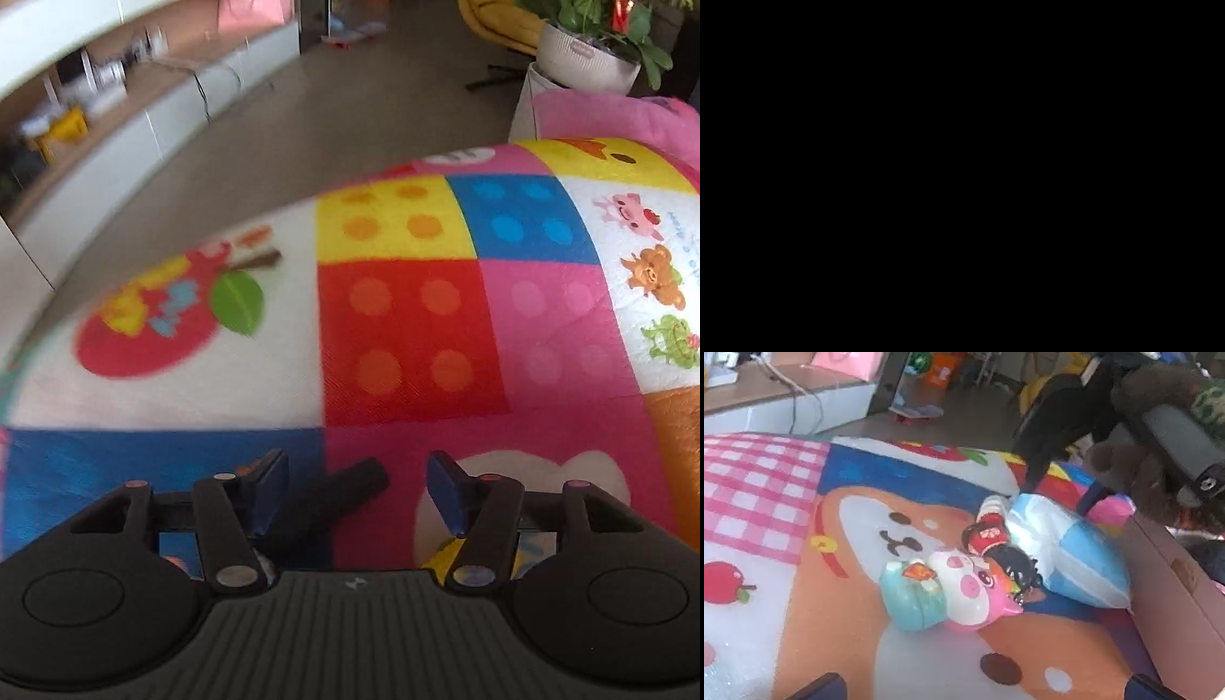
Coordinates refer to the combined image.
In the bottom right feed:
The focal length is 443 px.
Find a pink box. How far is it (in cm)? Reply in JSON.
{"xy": [1189, 606], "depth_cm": 24.9}
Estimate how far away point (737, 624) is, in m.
0.168
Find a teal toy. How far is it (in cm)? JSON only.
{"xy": [912, 594], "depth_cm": 19.9}
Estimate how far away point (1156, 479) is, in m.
0.262
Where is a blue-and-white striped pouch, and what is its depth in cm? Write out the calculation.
Pixel: (1065, 553)
Endpoints: (1007, 516), (1129, 596)
Size in pixels = √((1129 − 1007)² + (596 − 516)²) = 146 px
Actual size ≈ 9.6 cm
Distance from the camera = focal length × actual size / size in pixels = 443 × 9.6 / 146 = 29.1 cm
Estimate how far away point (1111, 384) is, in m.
0.289
